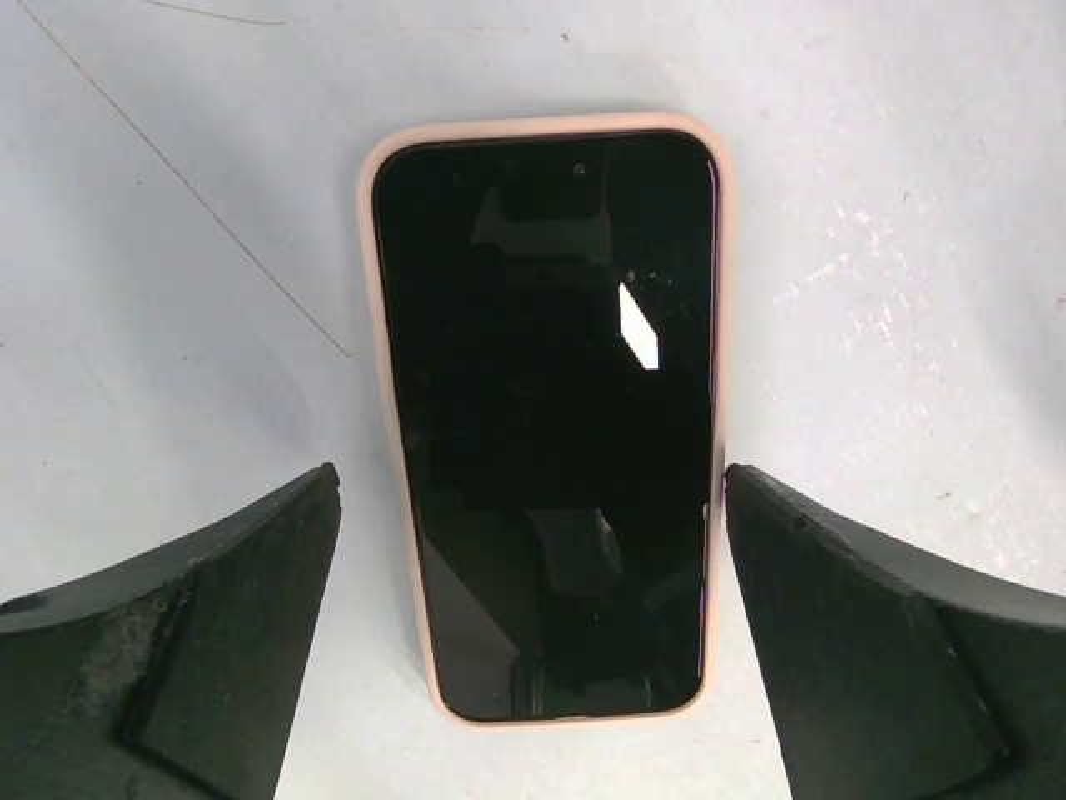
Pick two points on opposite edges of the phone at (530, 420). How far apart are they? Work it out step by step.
Real span: about 7.4 cm
Edge pixels: (391, 429), (723, 409)
Span in pixels = sqrt((723 - 391)^2 + (429 - 409)^2) = 333 px
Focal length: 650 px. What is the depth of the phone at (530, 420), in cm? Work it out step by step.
Distance from the camera = focal length * real span / span in pixels = 650 * 7.4 / 333 = 14.4 cm
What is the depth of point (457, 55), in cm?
12.7
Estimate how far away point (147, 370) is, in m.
0.146
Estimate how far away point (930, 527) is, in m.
0.168
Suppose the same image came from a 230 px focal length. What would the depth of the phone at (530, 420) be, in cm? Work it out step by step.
Distance from the camera = focal length * real span / span in pixels = 230 * 7.4 / 333 = 5.1 cm
